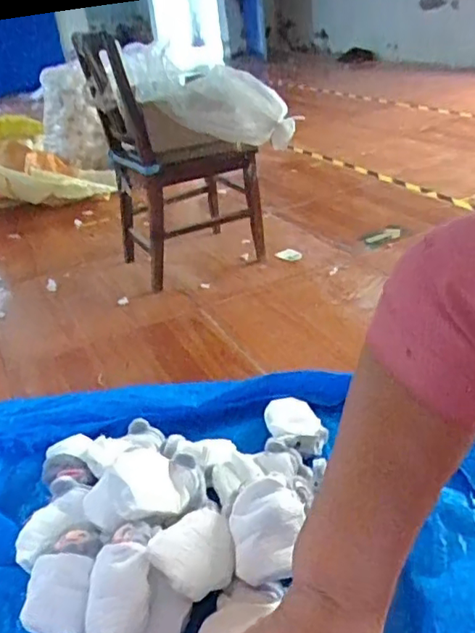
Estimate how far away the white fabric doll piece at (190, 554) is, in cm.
90.9
